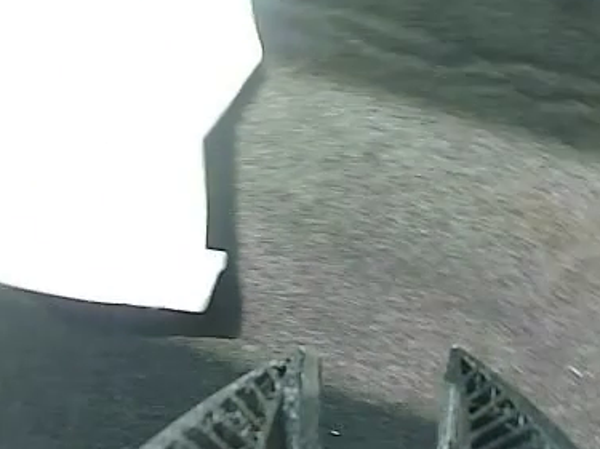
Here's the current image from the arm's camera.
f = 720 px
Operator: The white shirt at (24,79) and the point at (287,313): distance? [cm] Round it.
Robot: 11 centimeters.
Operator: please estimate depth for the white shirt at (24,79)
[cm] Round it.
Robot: 25 centimeters.
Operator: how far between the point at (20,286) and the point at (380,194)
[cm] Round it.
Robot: 13 centimeters.
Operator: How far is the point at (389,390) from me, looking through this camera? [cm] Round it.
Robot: 24 centimeters.
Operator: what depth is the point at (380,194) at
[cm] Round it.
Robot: 23 centimeters.
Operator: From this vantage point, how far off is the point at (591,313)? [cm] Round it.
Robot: 23 centimeters.
